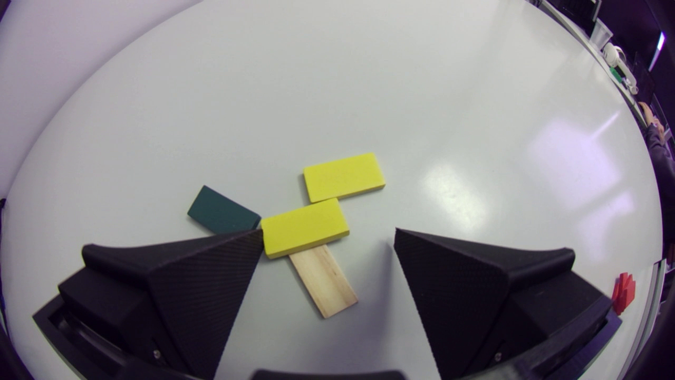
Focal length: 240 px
Between the dark green brick @ [221, 210] and the table @ [369, 79], the more distant from the lens is the table.
The distance between the lens and the wooden brick @ [324, 282] is 11 cm.
The surface at [208, 200] is at a depth of 13 cm.
Between the surface at [373, 17] and the surface at [425, 274], the one that comes first in depth is the surface at [425, 274].
